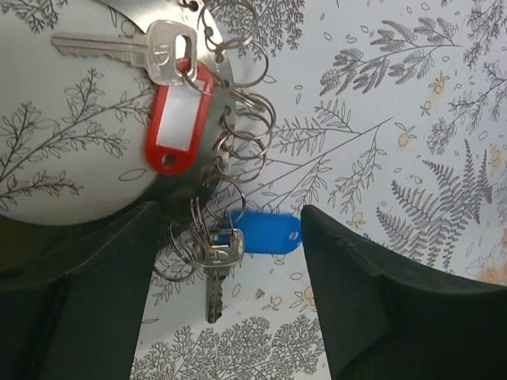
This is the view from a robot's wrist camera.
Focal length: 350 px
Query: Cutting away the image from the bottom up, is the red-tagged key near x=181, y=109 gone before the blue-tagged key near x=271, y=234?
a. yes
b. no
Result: b. no
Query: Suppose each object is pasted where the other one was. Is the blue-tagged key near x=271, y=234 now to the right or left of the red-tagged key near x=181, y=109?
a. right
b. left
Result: b. left
